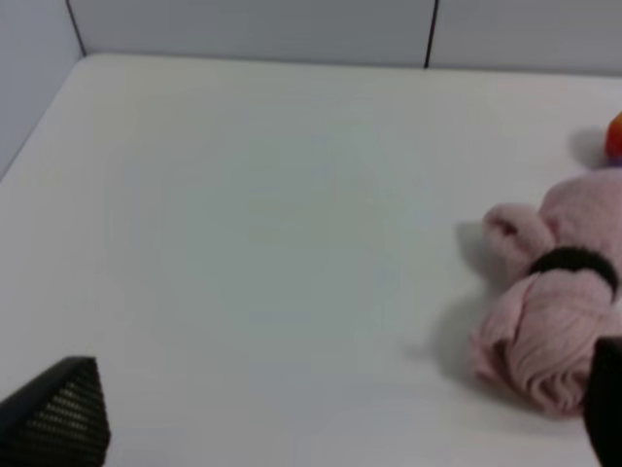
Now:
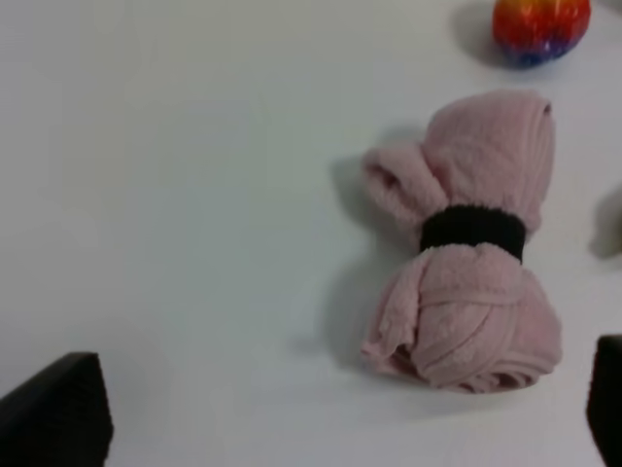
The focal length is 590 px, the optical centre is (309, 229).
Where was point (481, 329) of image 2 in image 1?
[575, 325]
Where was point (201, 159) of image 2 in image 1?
[353, 204]
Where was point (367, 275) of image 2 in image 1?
[478, 304]
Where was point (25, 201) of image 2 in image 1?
[220, 212]
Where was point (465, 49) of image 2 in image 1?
[580, 161]
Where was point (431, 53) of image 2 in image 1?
[551, 160]
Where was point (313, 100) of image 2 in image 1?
[447, 179]
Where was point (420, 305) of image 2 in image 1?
[523, 311]
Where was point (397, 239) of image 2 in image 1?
[507, 283]
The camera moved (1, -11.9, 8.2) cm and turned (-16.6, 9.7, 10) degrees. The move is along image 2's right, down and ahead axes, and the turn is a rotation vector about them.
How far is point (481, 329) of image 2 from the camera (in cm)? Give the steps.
Same point in image 1: (575, 325)
Lens distortion: small
Corrected for the turn = (575, 325) rotated by (16.6, -9.7, -10) degrees = (461, 116)
Shift in y = 116 - 329 = -213 px
Pixels from centre = 116 - 229 = -113 px
Depth = (focal length * move down - pixels from centre * move ahead) / shift = (590 * (-11.9) - (-113) * 8.2) / (-213) = (-7021 - (-926.6)) / (-213) = -6094.4 / (-213) = 28.6 cm
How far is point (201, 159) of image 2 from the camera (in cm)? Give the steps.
Same point in image 1: (353, 204)
Lens distortion: small
Corrected for the turn = (353, 204) rotated by (16.6, -9.7, -10) degrees = (231, 27)
Shift in y = 27 - 159 = -132 px
Pixels from centre = 27 - 229 = -202 px
Depth = (focal length * move down - pixels from centre * move ahead) / shift = (590 * (-11.9) - (-202) * 8.2) / (-132) = (-7021 - (-1656.4)) / (-132) = -5364.6 / (-132) = 40.6 cm
